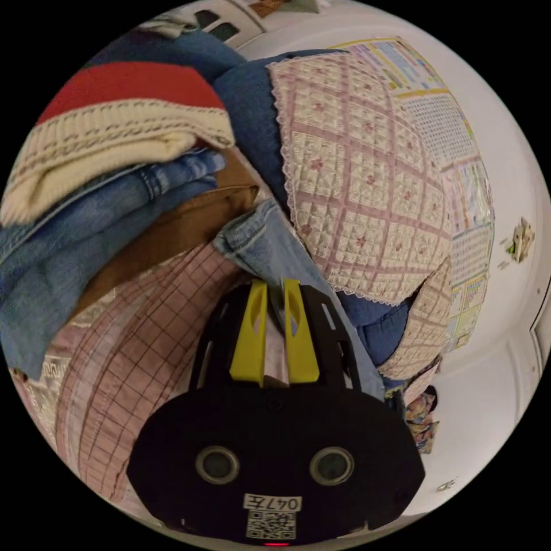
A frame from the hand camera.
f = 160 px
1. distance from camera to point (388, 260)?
about 55.9 centimetres
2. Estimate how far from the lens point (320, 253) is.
about 55.9 centimetres
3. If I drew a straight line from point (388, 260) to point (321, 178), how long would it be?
about 41.3 centimetres
